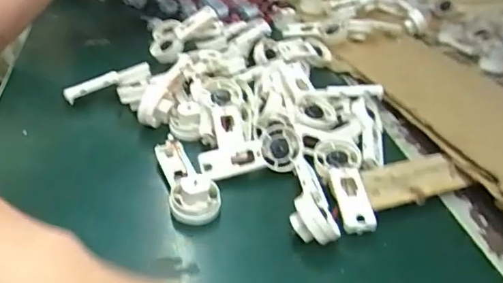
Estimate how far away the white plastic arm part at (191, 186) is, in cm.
41.0
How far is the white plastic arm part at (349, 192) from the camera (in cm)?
38.3
